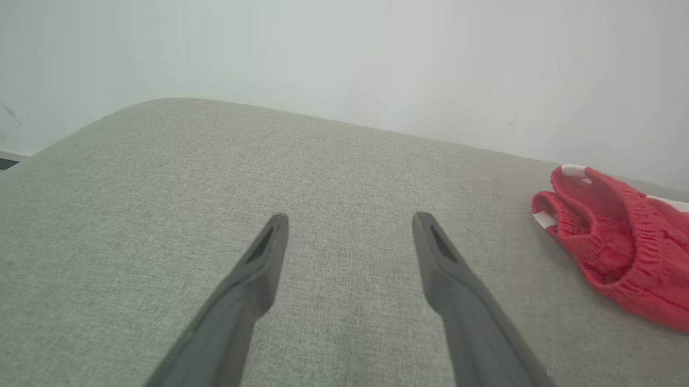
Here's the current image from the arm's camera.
### What's the distance to the garment near (653,270) from the camera position (centimeters)? Digits only.
17.6

### What's the distance to the surface at (374,347) from the camera position (centimeters)? Digits only.
15.8

### What's the distance to the surface at (240,241) from the camera position (centimeters)? Digits only.
20.4

